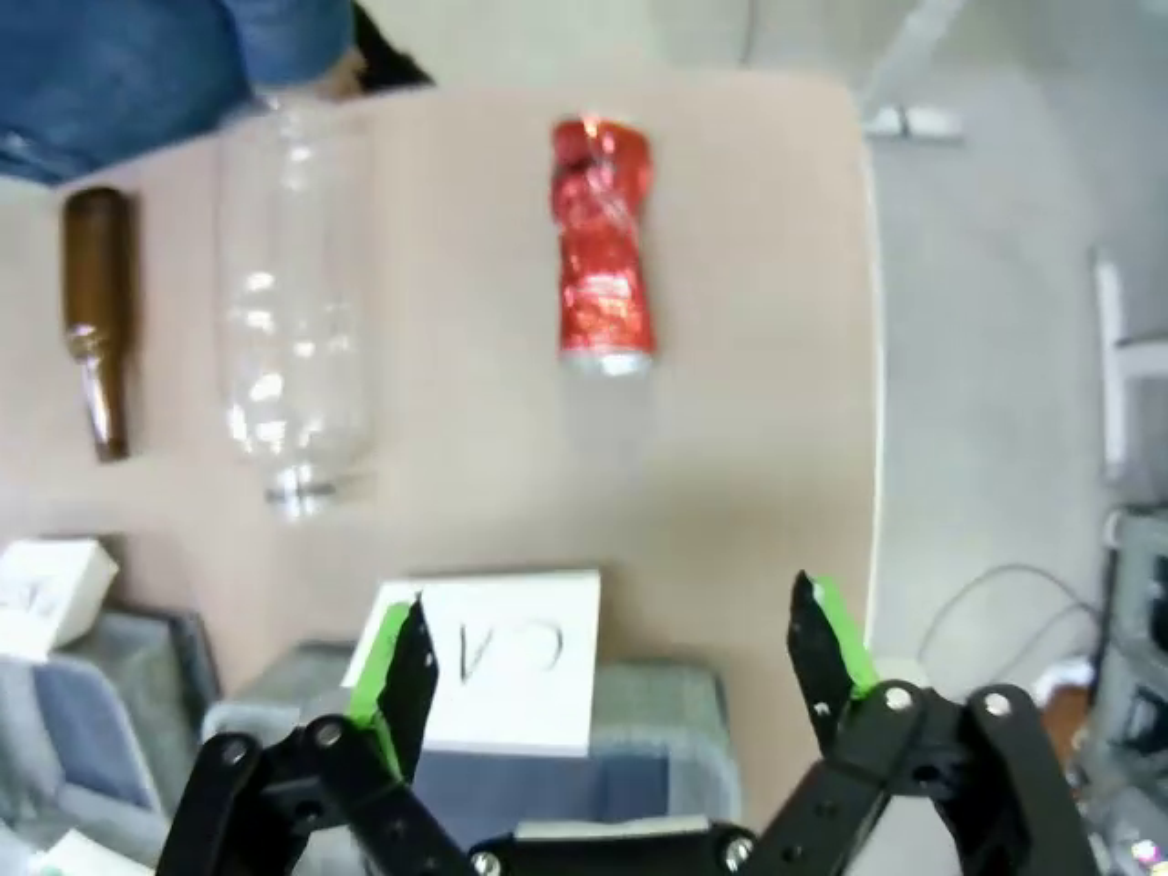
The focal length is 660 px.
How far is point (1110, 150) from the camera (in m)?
1.085
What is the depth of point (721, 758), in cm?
26.7
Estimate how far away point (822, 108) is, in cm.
34.3
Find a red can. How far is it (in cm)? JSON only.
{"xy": [603, 174], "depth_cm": 31.6}
